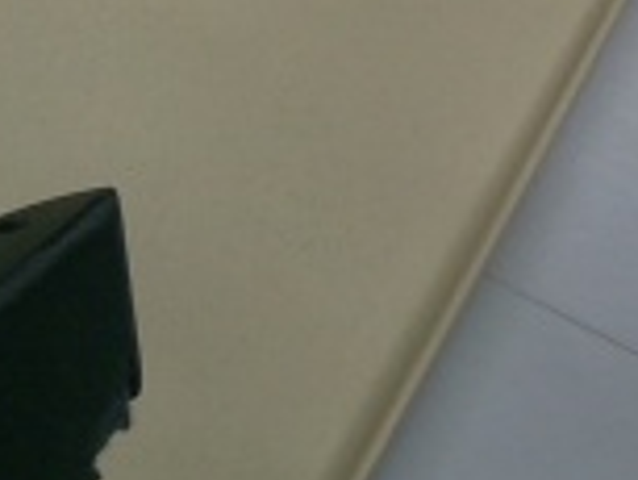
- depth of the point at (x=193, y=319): 20.9 cm
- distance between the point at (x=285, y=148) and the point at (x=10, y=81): 6.8 cm
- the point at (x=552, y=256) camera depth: 21.1 cm
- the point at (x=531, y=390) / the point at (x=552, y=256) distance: 3.3 cm
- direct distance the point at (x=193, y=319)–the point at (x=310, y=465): 4.1 cm
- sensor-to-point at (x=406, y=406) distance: 19.9 cm
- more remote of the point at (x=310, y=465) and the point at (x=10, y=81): the point at (x=10, y=81)
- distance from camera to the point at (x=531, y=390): 19.9 cm
